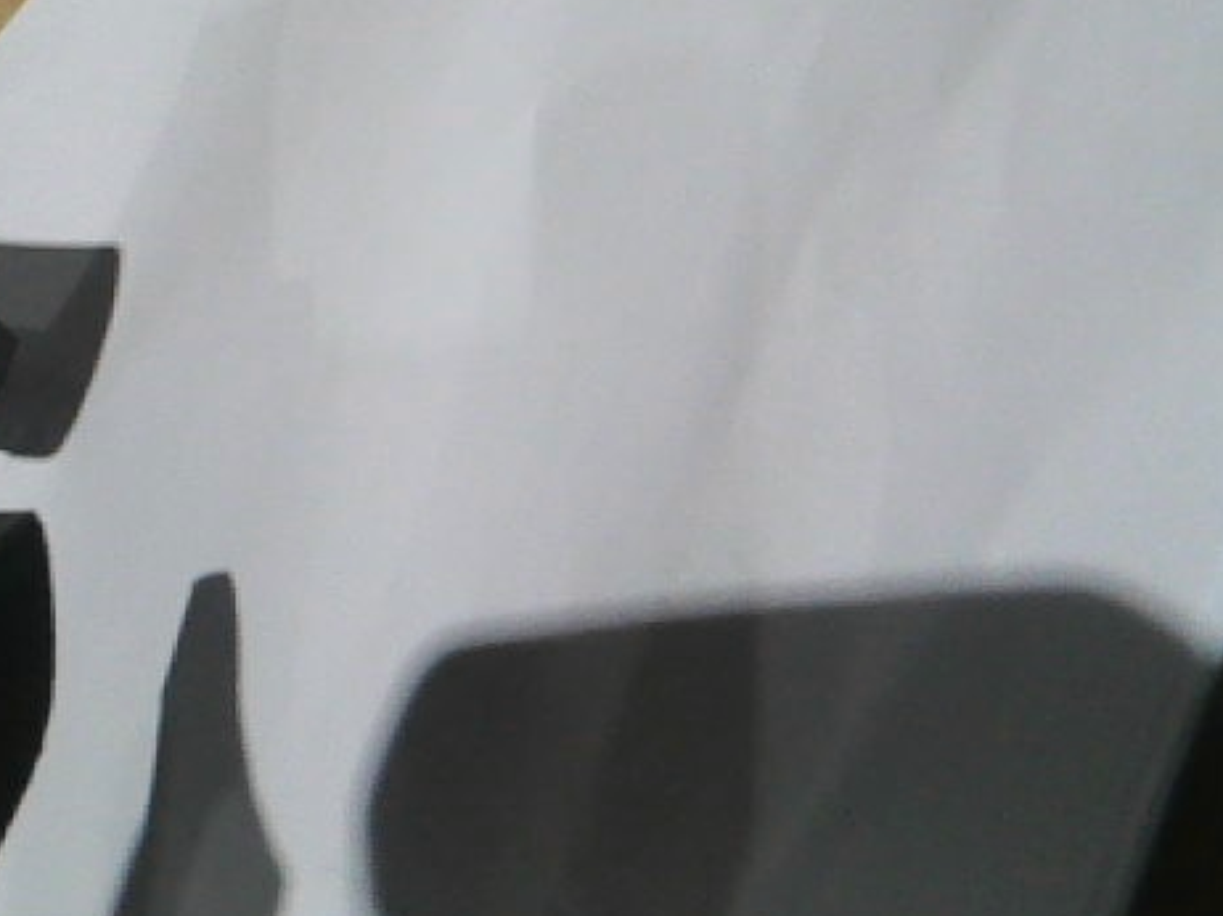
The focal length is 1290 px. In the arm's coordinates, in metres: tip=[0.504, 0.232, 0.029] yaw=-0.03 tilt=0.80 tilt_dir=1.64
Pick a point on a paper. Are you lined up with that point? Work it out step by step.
Paper: pixel (684, 165)
Where the gripper would land if lowered vertically: (533, 635)
Gap right in the image ≈ 0.019 m
Gap up in the image ≈ 0.060 m
Image right, in the arm's axes = (cos(yaw), sin(yaw)) = (cos(-0.03), sin(-0.03)) = (1.000, -0.030)
Image up, in the arm's axes = (-sin(yaw), cos(yaw)) = (0.030, 1.000)
Move = gap right × image right + gap up × image up = 0.019 × (1.000, -0.030) + 0.060 × (0.030, 1.000) = (0.021, 0.059) m
Goal = tip + move = (0.504, 0.232) + (0.021, 0.059) = (0.525, 0.291) m
Length of the move = √(0.021² + 0.059²) = 0.063 m
Lined up (within 0.02 m)? 0.063 ≥ 0.02, so no
